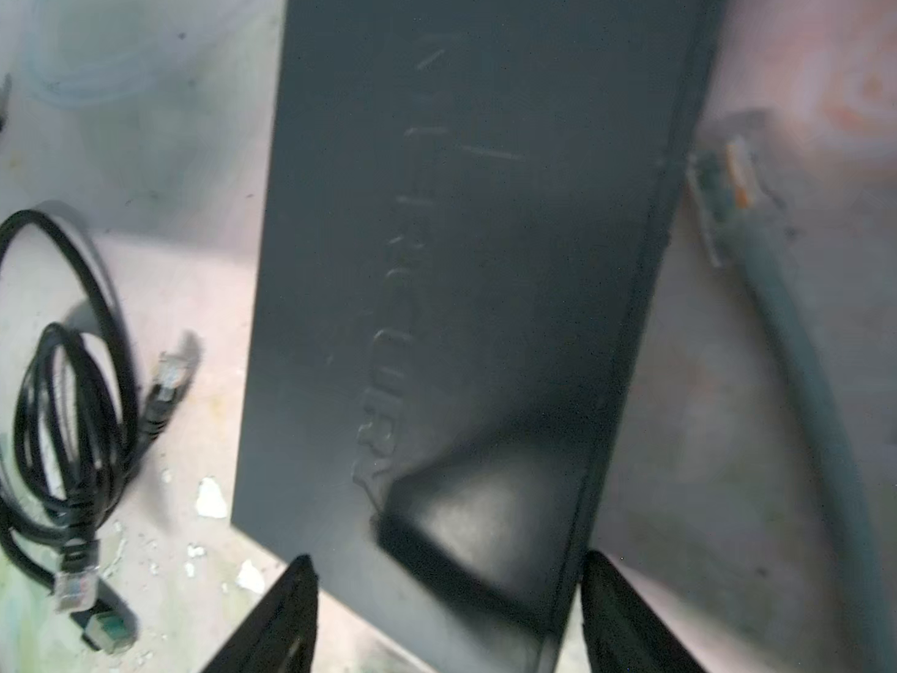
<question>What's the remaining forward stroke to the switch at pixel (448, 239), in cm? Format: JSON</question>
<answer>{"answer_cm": 2.8}</answer>
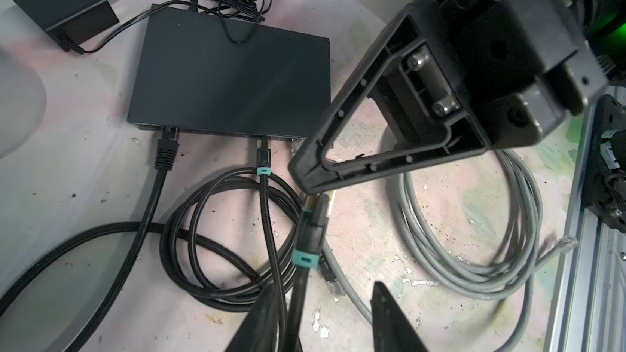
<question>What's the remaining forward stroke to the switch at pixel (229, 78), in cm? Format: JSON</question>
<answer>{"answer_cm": 15.9}</answer>
